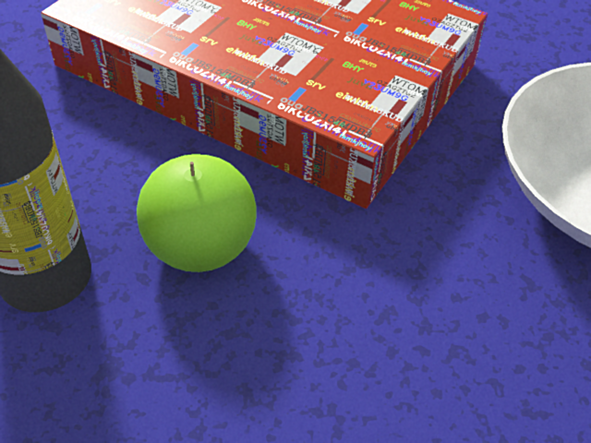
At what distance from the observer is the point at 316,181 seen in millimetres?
538

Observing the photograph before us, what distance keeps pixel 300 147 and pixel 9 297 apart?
216 millimetres

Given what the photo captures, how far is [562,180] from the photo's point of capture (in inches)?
21.54

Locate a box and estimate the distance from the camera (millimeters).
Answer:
[281, 74], 543 millimeters

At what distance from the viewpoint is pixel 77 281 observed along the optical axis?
466 millimetres

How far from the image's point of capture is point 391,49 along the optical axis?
0.57 m

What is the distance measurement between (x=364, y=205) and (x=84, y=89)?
255mm

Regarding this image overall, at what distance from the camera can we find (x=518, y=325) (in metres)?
0.47

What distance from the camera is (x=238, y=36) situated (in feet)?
1.88

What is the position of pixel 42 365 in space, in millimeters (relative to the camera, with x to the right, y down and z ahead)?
(-151, 86, 440)

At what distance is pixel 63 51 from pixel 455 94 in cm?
32.5

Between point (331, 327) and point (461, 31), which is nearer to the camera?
point (331, 327)

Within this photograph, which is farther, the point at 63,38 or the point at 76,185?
the point at 63,38

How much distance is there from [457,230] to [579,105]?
6.11 inches

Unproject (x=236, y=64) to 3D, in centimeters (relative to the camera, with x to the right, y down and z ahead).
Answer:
(-4.4, -11.7, 54.9)

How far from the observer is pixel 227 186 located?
45.0cm

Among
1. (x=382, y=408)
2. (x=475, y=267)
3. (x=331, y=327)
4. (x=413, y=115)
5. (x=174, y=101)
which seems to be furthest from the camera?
(x=174, y=101)

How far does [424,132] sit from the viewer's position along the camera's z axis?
1.915 feet
